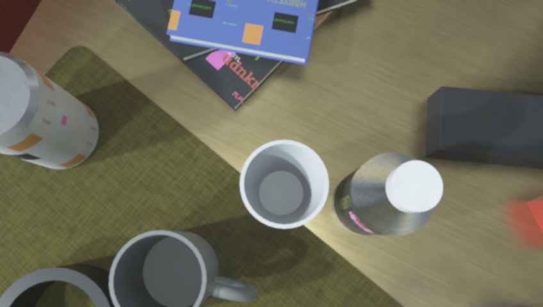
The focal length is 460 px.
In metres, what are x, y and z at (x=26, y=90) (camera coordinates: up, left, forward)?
(0.042, 0.164, 0.310)

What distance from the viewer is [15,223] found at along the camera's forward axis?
415mm

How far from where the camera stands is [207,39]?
0.408 m

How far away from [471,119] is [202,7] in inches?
9.99

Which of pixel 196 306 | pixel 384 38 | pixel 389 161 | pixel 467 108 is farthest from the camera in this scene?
pixel 384 38

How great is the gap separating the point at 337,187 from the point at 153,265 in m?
0.174

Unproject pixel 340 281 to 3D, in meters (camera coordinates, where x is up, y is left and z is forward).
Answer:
(-0.113, -0.061, 0.409)

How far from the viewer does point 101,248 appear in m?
0.412

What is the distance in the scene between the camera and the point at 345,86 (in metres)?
0.442

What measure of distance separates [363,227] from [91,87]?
0.281m

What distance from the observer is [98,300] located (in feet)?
1.177

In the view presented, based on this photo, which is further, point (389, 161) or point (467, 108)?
point (467, 108)

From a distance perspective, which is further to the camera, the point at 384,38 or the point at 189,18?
the point at 384,38

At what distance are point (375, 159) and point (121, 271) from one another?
20.2 cm

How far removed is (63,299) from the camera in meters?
0.405

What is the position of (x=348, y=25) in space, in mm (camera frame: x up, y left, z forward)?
(124, -74, 452)

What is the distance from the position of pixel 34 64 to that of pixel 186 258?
0.235 meters

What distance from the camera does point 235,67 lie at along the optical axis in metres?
0.430

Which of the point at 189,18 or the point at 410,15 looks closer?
the point at 189,18

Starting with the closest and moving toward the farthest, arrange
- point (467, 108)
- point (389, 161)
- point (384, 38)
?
point (389, 161), point (467, 108), point (384, 38)

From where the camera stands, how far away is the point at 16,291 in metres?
0.359

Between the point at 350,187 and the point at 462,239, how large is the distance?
15.6 cm

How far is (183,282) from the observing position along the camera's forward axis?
40.4 cm
